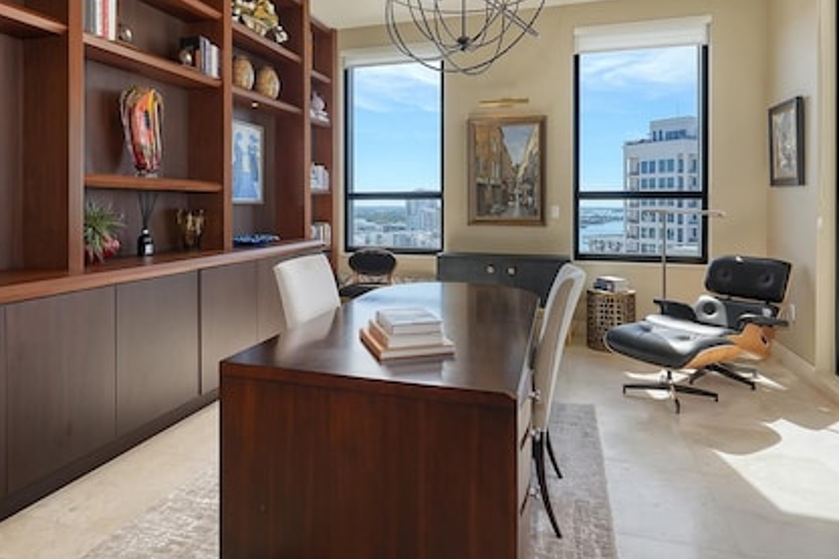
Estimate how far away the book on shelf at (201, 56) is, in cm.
348.0
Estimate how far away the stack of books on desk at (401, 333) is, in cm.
161.9
